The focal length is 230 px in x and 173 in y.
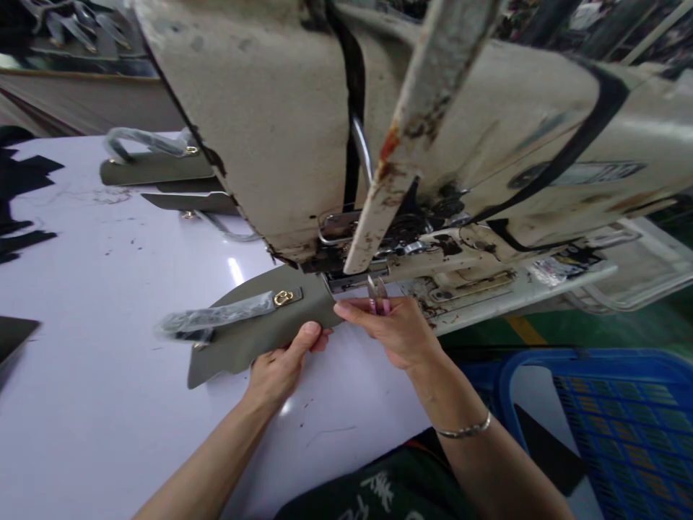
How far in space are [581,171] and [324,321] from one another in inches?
10.36

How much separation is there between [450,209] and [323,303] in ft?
0.61

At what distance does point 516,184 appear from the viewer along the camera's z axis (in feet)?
0.39

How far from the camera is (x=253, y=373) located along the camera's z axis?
0.795ft

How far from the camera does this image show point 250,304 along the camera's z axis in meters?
0.25

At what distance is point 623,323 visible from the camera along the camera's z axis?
1.41 meters

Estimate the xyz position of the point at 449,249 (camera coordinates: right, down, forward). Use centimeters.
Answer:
(15.3, -2.0, 31.9)

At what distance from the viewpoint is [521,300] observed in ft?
1.49

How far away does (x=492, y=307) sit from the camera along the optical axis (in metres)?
0.44

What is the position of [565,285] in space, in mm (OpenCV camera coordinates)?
(520, 82, 480)

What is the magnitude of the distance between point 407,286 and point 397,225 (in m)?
0.35

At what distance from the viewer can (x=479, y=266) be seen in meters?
0.34

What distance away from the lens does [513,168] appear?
0.10 m

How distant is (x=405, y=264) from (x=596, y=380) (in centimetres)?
82.4

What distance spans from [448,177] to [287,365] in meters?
0.25

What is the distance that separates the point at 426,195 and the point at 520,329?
1.57 meters

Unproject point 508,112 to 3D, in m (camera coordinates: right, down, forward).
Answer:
(0.059, -0.071, 0.076)

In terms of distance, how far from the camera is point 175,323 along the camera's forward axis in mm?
236
